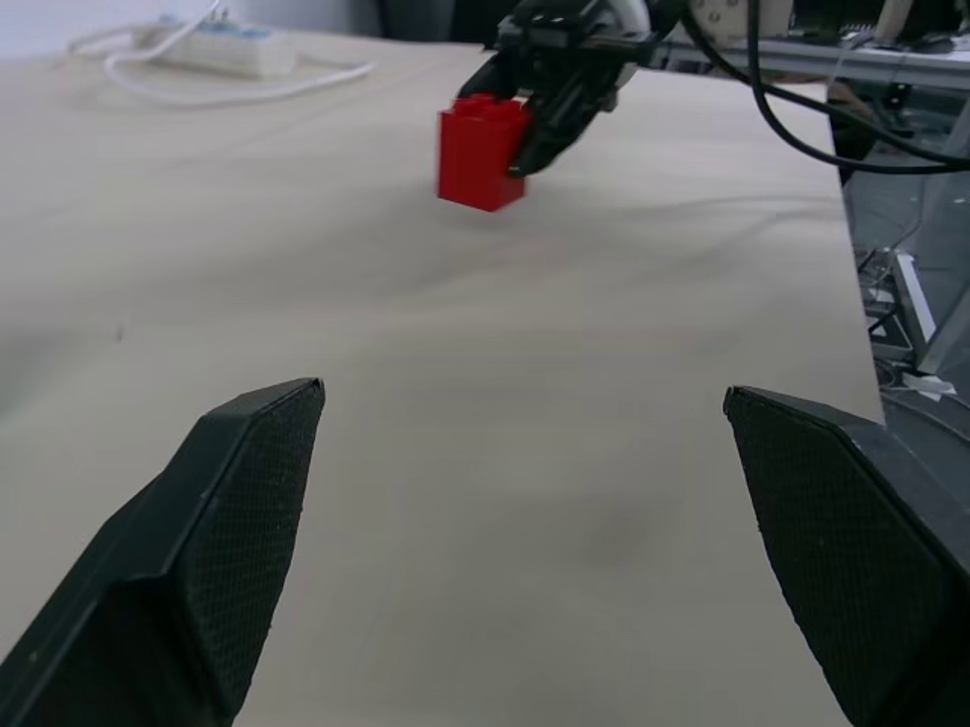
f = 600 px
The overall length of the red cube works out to fifty-eight millimetres.
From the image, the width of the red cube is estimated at forty millimetres.
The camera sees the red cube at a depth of three hundred six millimetres.
